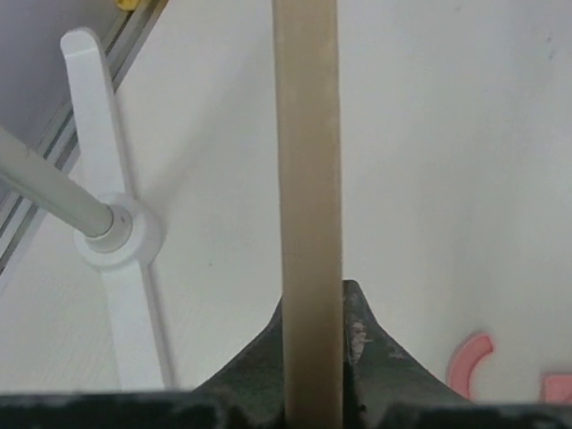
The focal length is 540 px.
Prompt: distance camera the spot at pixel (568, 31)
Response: 42.7 cm

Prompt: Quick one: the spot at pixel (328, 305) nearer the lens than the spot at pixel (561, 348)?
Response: yes

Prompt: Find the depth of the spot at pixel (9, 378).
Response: 40.4 cm

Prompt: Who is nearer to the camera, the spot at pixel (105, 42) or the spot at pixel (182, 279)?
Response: the spot at pixel (182, 279)

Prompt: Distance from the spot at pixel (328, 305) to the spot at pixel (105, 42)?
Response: 51.6 cm

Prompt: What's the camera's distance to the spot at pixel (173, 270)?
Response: 41.1 cm

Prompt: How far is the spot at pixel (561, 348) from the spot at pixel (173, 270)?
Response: 28.2 cm

